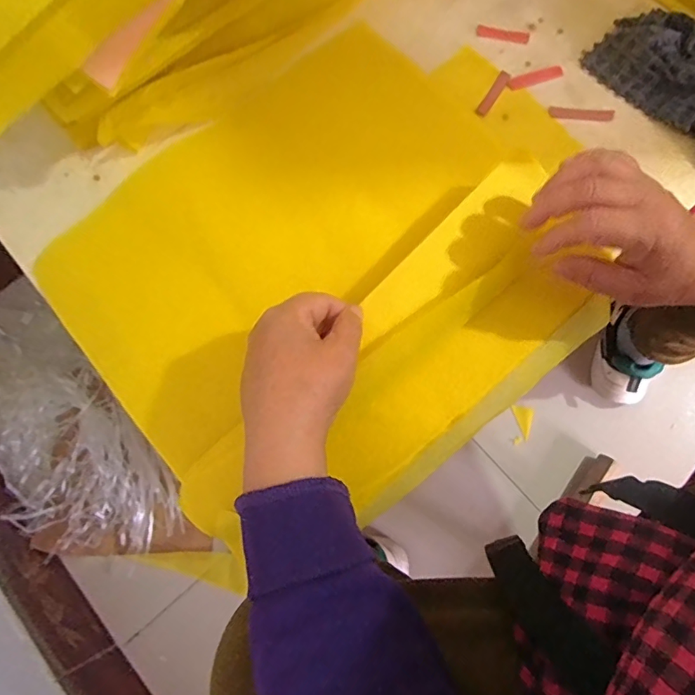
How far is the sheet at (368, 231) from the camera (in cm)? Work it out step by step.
Edge pixels: (142, 432), (573, 147)
Real size ~ 40.4 cm
Size in pixels = sqrt((573 - 142)**2 + (432 - 147)**2) = 517 px
Focal length ~ 480 px
Depth = focal length * real size / size in pixels = 480 * 40.4 / 517 = 37.5 cm
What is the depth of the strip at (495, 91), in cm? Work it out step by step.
Edge pixels: (507, 72), (479, 116)
Real size ~ 4.6 cm
Size in pixels = sqrt((507 - 479)**2 + (116 - 72)**2) = 52 px
Depth = focal length * real size / size in pixels = 480 * 4.6 / 52 = 42.5 cm
